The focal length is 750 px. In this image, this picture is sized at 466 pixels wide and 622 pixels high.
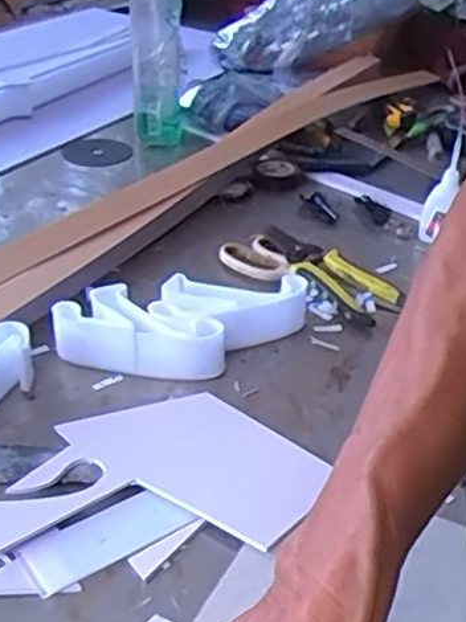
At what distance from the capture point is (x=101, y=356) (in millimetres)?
601

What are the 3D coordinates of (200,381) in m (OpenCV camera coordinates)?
(-0.026, 0.057, 0.599)

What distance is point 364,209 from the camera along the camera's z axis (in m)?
0.871

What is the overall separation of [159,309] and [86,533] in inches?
8.32

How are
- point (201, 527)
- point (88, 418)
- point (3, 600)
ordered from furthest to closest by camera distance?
point (88, 418)
point (201, 527)
point (3, 600)

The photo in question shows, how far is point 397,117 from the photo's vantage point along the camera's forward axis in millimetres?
1086

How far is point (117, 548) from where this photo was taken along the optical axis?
0.452 m

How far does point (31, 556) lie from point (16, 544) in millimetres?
11

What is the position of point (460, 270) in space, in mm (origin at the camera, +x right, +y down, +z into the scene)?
(100, -18, 330)

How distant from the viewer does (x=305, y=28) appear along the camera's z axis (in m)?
1.242

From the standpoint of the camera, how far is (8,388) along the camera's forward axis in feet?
1.872

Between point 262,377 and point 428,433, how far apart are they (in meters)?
0.311

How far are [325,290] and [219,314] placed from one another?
0.135m

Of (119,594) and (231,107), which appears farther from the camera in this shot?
(231,107)

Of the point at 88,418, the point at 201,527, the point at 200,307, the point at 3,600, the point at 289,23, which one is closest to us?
the point at 3,600

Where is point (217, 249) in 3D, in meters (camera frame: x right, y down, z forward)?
(-0.015, -0.063, 0.780)

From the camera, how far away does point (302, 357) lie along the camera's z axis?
63.7 cm

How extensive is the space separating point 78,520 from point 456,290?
10.85 inches

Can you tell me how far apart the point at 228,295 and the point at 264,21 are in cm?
79.8

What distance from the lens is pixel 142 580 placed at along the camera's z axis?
43.7 cm

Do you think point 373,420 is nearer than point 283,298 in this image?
Yes

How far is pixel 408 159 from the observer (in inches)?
39.90

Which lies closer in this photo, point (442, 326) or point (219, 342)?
point (442, 326)
